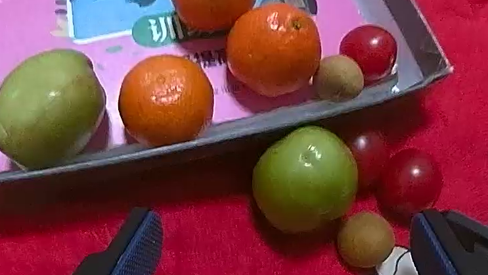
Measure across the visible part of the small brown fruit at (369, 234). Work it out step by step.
Physical span ≈ 2.6 cm
Endpoints: (344, 260), (385, 219)
Span in the image = √((385 − 344)² + (260 − 219)²) = 58 px
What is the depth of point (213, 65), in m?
0.19
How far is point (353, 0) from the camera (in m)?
0.24
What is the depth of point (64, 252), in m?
0.13
